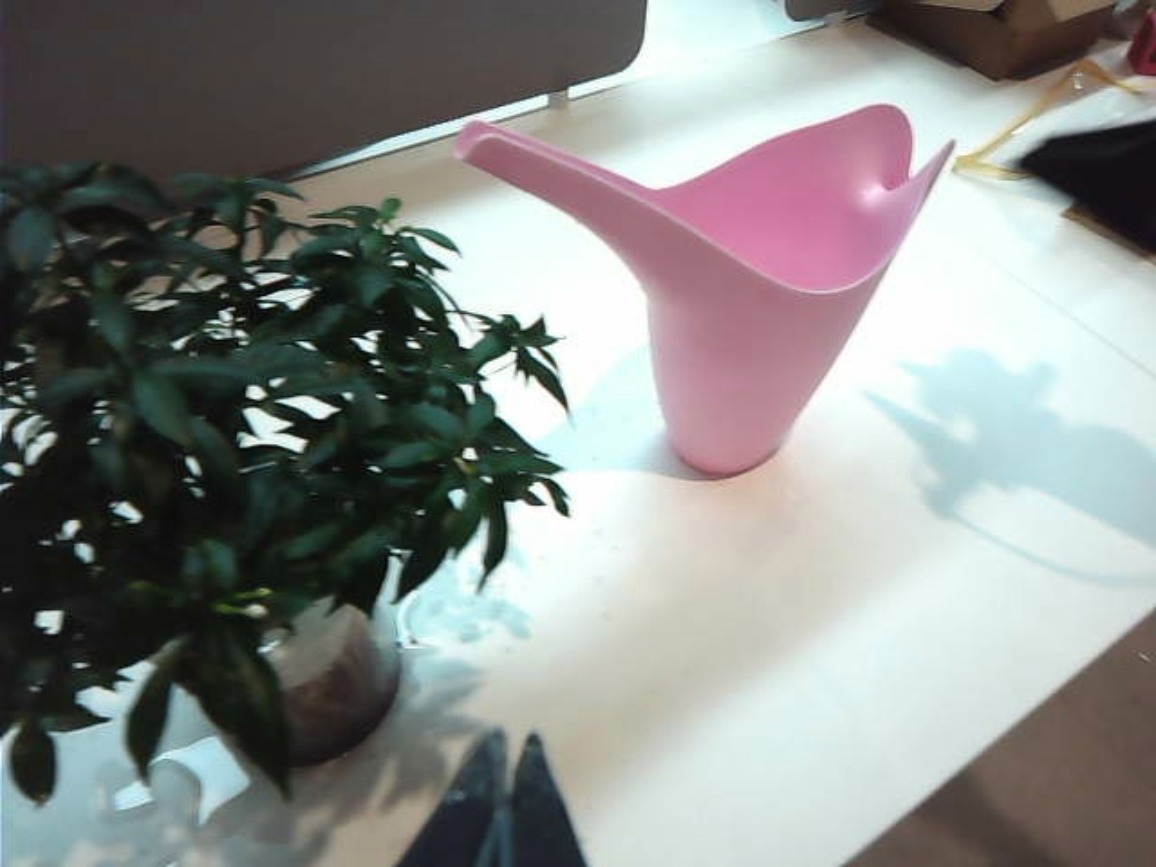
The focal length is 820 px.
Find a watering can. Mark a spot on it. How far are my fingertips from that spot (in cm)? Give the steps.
Where the fingertips would meet: pixel (513, 764), depth: about 9.5 cm
Watering can: pixel (739, 344), depth: about 45.7 cm
Ahead = object depth - fingertip depth = 45.7 - 9.5 = 36.2 cm
Right of the fingertips: about 9.1 cm
Down from the fingertips: about -8.9 cm
Distance = sqrt(ahead^2 + right^2 + down^2) = sqrt(36.2^2 + 9.1^2 + (-8.9)^2) = 38.4 cm
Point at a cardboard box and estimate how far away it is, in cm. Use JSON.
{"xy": [1014, 27], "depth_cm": 91.8}
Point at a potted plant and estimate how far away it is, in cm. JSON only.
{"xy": [233, 434], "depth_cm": 21.6}
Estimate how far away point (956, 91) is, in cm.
94.8
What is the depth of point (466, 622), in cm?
50.3
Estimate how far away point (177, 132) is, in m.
0.687
